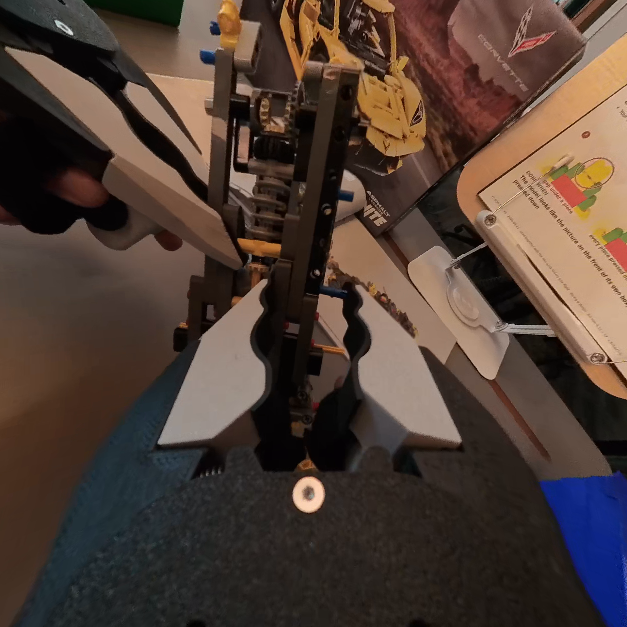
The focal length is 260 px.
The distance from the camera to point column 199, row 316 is 150 millimetres.
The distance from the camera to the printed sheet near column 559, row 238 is 293 millimetres.
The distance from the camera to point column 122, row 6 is 335 millimetres.
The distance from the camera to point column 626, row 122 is 259 millimetres.
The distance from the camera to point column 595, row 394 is 2297 millimetres.
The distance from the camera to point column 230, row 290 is 144 millimetres.
